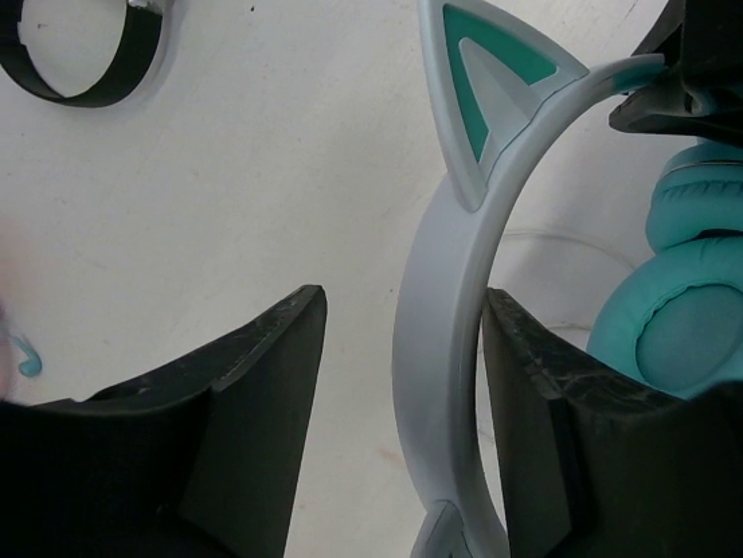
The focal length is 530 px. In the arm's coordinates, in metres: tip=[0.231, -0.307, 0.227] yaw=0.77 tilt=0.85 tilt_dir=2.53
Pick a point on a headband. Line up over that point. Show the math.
Headband: pixel (444, 358)
Where the gripper would land: (400, 299)
Error right in the image: about 0.016 m
Error up in the image: about -0.010 m
Image right, in the arm's axes = (cos(yaw), sin(yaw)) = (cos(0.77), sin(0.77)) = (0.718, 0.696)
Image up, in the arm's axes = (-sin(yaw), cos(yaw)) = (-0.696, 0.718)
Move = error right * image right + error up * image up = 0.016 * (0.718, 0.696) + (-0.010) * (-0.696, 0.718) = (0.018, 0.004) m
New position = tip + move = (0.231, -0.307) + (0.018, 0.004) = (0.249, -0.303) m
Length of the move = sqrt(0.018^2 + 0.004^2) = 0.018 m
Lined up before the move (within 0.02 m)? 0.018 < 0.02, so yes
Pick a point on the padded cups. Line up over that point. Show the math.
Padded cups: pixel (719, 331)
Where the gripper would land: (400, 299)
Error right in the image: about 0.099 m
Error up in the image: about -0.016 m
Image right, in the arm's axes = (cos(yaw), sin(yaw)) = (cos(0.77), sin(0.77)) = (0.718, 0.696)
Image up, in the arm's axes = (-sin(yaw), cos(yaw)) = (-0.696, 0.718)
Move = error right * image right + error up * image up = 0.099 * (0.718, 0.696) + (-0.016) * (-0.696, 0.718) = (0.082, 0.057) m
New position = tip + move = (0.231, -0.307) + (0.082, 0.057) = (0.313, -0.250) m
Length of the move = sqrt(0.082^2 + 0.057^2) = 0.100 m
Lined up before the move (within 0.02 m)? 0.100 >= 0.02, so no
